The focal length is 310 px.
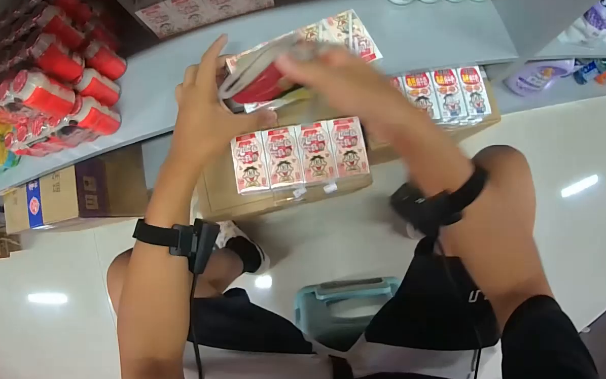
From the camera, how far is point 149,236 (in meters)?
0.316

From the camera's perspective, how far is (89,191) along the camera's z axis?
574 mm

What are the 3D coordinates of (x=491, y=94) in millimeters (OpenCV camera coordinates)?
(370, -179, 505)

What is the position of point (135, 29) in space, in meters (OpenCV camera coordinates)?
(-0.276, -0.268, 0.415)

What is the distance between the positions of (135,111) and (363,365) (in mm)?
532

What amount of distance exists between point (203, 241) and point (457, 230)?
0.300 m

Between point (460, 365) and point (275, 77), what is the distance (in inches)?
18.21

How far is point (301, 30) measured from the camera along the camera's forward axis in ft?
1.252

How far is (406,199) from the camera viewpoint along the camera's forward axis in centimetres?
33.8

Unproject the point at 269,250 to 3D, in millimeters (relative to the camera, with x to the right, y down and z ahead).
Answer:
(-99, 182, 910)

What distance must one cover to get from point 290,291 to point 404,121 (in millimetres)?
765

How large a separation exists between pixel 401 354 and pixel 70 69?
0.610 meters

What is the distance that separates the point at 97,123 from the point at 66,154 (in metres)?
0.147

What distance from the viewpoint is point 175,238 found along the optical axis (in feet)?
1.066

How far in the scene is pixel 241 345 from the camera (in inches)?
15.86

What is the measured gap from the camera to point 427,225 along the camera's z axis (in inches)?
13.71

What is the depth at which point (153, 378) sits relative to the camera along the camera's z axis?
0.260m

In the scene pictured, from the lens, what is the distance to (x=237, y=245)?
81.7cm
